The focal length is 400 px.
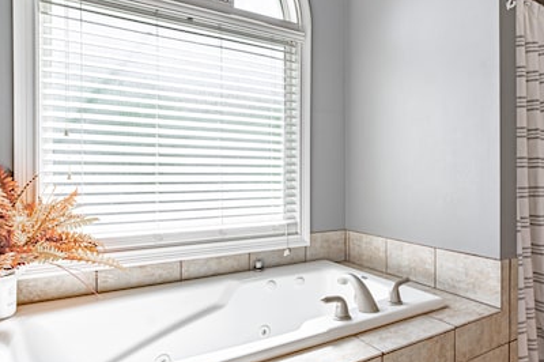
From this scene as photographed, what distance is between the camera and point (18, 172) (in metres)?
1.60

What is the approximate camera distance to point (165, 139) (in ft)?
6.13

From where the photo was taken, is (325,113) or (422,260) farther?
(325,113)

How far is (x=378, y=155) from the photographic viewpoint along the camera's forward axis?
1992mm

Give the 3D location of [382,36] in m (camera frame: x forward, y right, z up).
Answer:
(1.91, 0.56, 0.73)

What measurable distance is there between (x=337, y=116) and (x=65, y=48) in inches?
50.8

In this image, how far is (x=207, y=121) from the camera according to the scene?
6.39ft

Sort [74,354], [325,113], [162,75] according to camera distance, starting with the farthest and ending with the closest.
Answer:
[325,113] > [162,75] > [74,354]

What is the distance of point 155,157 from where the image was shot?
186 centimetres

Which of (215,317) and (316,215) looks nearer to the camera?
(215,317)

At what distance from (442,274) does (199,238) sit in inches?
43.1

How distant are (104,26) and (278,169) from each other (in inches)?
39.5

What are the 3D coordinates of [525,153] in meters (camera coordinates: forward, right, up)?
(1.58, 1.09, 0.12)

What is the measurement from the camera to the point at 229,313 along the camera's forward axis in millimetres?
1796

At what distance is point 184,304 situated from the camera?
1755mm

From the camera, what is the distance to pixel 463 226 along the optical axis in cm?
154

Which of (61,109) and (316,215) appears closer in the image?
(61,109)

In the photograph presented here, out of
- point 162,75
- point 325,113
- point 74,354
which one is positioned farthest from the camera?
point 325,113

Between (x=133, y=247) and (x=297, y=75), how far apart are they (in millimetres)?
1118

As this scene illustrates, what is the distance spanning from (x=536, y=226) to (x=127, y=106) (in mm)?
1909

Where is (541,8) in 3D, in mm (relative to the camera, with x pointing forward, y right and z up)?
(1685, 1291, 823)

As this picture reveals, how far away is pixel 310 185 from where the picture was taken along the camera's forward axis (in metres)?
2.15

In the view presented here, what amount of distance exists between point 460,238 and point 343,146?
884 millimetres
